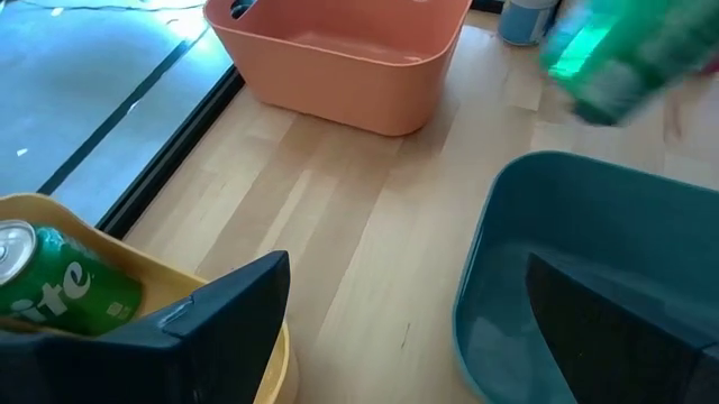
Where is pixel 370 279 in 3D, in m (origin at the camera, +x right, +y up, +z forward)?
(0.007, -0.071, 0.351)

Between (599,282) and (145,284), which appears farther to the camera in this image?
(145,284)

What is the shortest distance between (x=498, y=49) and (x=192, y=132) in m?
0.427

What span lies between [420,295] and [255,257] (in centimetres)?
16.8

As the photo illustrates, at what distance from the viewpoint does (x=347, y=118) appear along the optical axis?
429mm

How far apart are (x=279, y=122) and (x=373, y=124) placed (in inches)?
4.93

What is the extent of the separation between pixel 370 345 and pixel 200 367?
0.275 m

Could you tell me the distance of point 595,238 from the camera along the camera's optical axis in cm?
31.7

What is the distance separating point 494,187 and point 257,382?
217 mm

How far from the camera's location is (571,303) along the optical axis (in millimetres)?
83

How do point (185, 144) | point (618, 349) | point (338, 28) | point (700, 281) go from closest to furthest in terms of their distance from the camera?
point (618, 349) < point (700, 281) < point (185, 144) < point (338, 28)

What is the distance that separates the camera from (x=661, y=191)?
264mm

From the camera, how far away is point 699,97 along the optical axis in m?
0.445

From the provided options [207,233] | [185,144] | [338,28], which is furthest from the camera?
[338,28]

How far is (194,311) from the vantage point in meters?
0.070

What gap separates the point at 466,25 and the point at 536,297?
1.786ft

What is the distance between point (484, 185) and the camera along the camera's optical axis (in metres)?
0.399

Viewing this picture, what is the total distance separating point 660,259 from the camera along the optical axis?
30.4 cm

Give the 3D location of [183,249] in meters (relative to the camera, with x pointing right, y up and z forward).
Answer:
(-0.186, -0.046, 0.377)

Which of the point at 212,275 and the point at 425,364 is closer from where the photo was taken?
the point at 425,364

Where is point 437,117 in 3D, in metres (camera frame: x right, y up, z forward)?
(0.093, 0.110, 0.450)

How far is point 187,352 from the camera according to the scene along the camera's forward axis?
0.061 meters

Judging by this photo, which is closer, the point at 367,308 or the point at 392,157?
the point at 367,308
